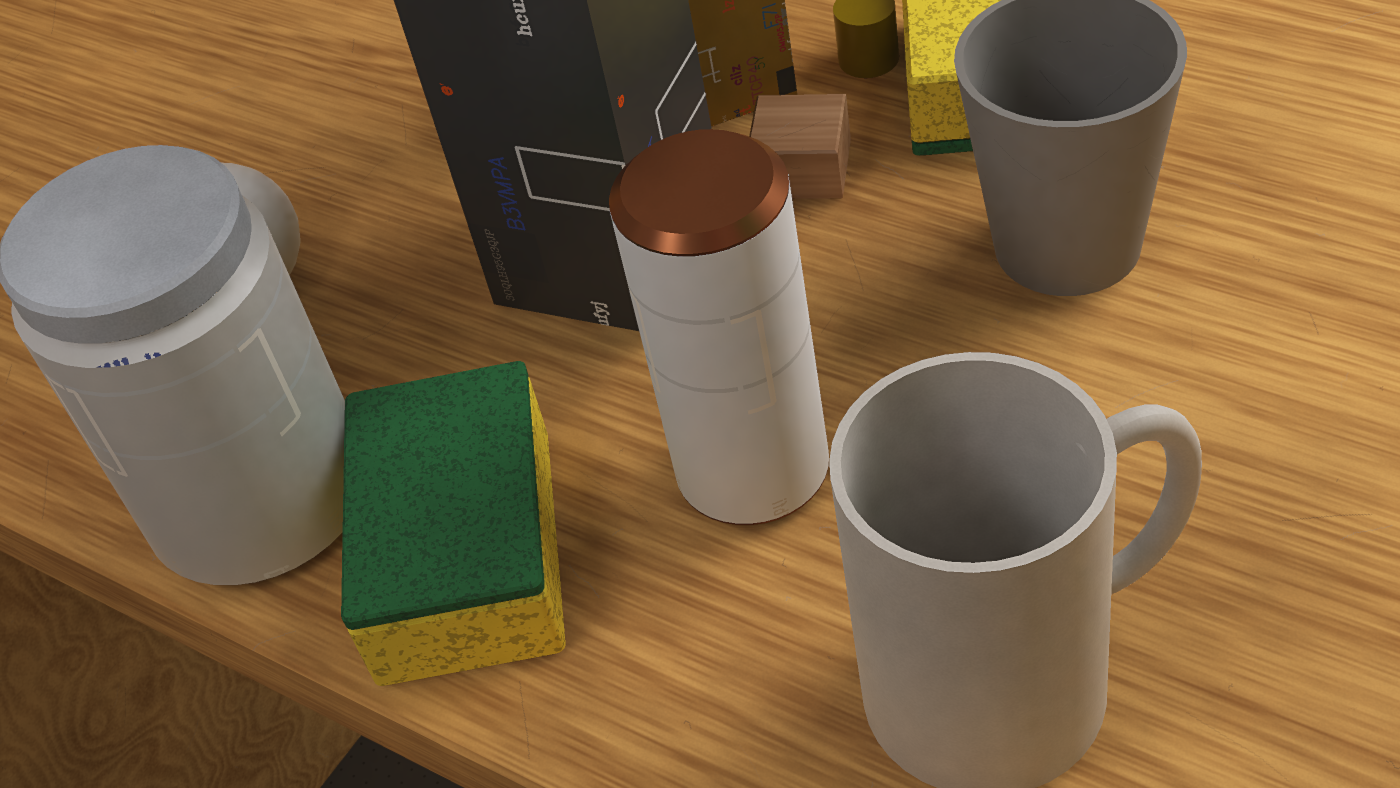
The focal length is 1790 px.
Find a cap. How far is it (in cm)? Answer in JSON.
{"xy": [866, 36], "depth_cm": 73.3}
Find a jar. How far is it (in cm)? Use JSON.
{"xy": [182, 359], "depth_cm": 53.3}
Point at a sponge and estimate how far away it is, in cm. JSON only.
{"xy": [449, 525], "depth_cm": 57.0}
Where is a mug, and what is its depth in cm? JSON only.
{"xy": [986, 493], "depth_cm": 52.9}
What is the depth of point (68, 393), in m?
0.546
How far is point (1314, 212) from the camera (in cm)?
66.0
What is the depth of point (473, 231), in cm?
66.1
